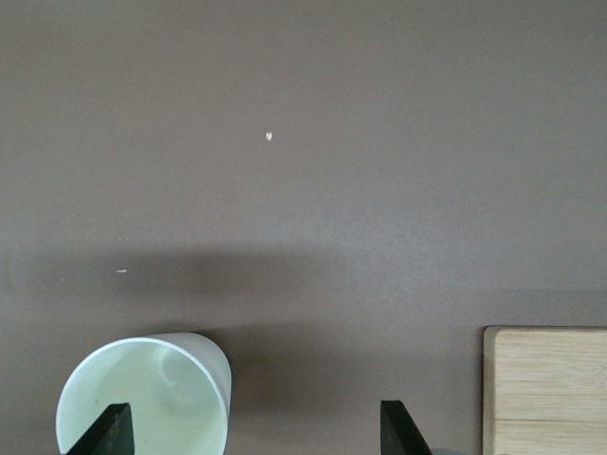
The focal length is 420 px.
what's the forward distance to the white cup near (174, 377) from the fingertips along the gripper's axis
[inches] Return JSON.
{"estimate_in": 4.0}
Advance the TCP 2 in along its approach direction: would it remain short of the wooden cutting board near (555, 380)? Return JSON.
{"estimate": true}
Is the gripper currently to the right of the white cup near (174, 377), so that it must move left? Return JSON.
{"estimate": true}
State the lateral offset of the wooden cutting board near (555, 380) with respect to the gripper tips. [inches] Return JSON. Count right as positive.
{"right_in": 6.7}
